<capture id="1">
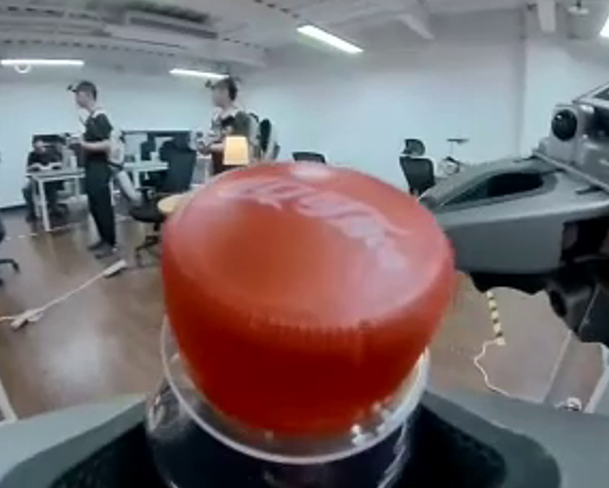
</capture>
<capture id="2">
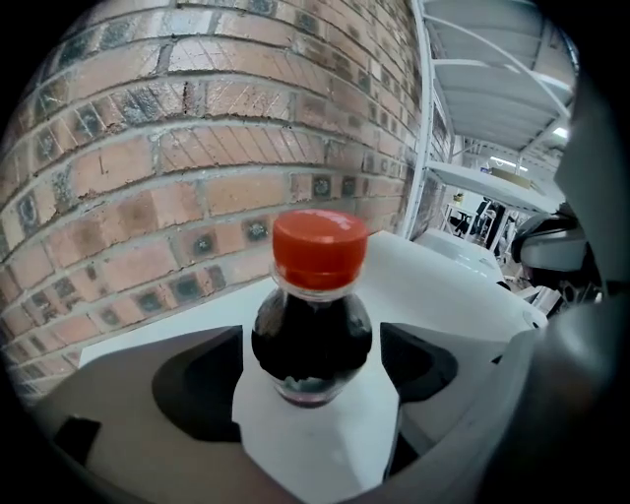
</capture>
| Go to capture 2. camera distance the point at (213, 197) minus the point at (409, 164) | -0.32 meters. |
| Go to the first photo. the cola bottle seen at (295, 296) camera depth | 0.06 meters. |
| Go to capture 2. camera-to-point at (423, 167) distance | 0.42 meters. |
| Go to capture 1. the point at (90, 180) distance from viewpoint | 2.67 meters. |
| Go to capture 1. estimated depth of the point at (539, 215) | 0.13 meters. |
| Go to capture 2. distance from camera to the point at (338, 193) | 0.29 meters. |
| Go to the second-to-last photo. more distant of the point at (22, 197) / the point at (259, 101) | The point at (259, 101). |
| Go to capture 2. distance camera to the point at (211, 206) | 0.16 meters. |
